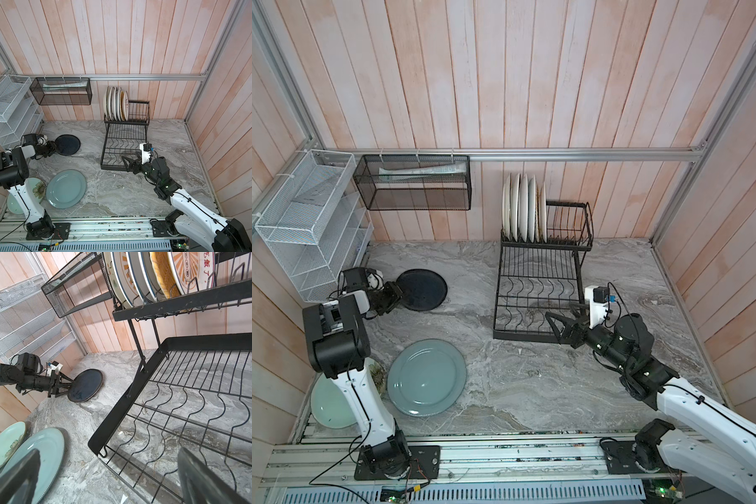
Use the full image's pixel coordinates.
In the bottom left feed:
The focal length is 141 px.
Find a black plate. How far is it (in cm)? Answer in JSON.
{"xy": [86, 385], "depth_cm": 59.7}
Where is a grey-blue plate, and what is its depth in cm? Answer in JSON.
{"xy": [51, 448], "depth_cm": 43.2}
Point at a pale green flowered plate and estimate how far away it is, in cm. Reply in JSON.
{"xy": [1, 448], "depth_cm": 53.7}
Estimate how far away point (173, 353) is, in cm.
51.5
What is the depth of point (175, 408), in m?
0.354
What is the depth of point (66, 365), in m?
0.860
